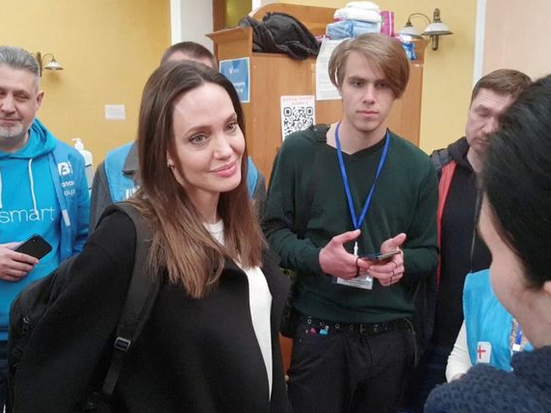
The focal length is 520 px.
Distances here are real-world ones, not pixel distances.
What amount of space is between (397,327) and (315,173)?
0.66m

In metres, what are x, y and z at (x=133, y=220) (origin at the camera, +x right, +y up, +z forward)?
(-0.33, -0.03, 1.21)

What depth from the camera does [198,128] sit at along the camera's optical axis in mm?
1322

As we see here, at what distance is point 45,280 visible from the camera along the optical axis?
51.8 inches

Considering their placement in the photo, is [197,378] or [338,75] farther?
[338,75]

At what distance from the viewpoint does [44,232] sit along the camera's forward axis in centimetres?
207

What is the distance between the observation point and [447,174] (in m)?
2.20

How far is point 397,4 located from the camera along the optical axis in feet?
17.8

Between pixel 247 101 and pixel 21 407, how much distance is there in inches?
82.0

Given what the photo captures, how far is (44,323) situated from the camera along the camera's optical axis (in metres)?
1.16

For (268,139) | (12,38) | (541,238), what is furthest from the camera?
(12,38)

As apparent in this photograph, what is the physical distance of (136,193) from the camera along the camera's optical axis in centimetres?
134

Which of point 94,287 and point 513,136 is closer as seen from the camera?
point 513,136

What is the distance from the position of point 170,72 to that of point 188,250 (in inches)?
18.4

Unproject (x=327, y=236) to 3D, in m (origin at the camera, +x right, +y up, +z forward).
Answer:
(0.20, -0.11, 1.97)

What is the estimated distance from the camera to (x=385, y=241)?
1.89m

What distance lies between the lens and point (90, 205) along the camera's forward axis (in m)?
2.26

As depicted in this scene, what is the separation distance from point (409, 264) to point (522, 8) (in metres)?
3.32

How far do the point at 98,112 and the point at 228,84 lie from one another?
22.2ft

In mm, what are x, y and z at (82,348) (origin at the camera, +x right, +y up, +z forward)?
(-431, -318, 1149)

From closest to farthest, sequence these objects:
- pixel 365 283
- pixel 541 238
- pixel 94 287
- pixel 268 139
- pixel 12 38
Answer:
pixel 541 238
pixel 94 287
pixel 365 283
pixel 268 139
pixel 12 38

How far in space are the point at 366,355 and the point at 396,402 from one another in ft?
0.91

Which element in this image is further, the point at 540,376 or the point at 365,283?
the point at 365,283
